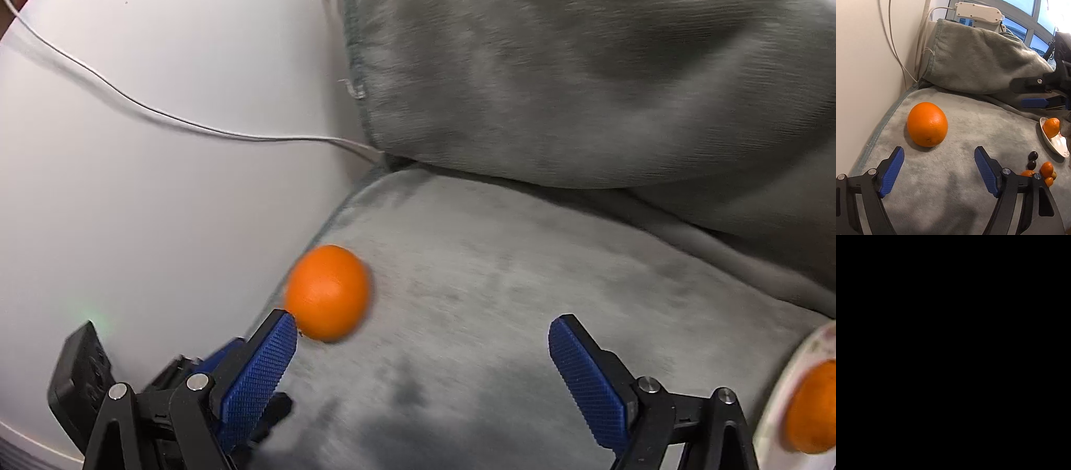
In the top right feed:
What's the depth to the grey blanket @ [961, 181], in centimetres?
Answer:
14.8 centimetres
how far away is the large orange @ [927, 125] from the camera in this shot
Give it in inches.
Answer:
6.2 inches
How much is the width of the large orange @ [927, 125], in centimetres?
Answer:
6.2 centimetres
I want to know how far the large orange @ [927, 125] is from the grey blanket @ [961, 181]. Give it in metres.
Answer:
0.094 metres
